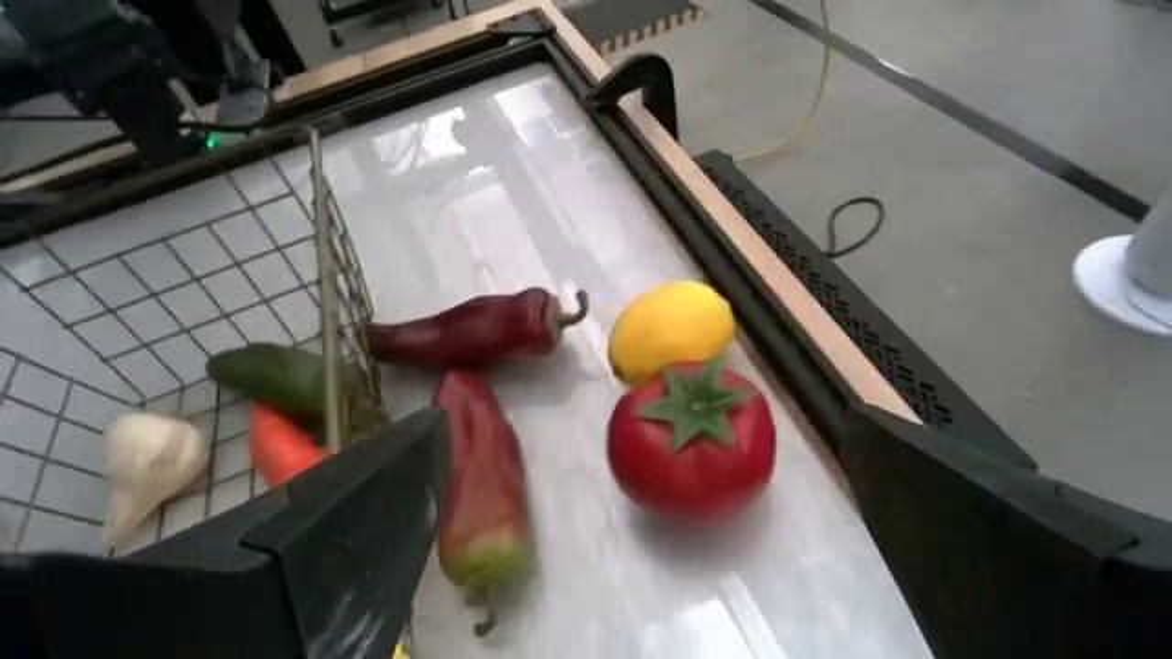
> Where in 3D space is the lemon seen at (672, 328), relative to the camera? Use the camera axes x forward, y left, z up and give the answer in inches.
(11.1, -1.5, 0.1)
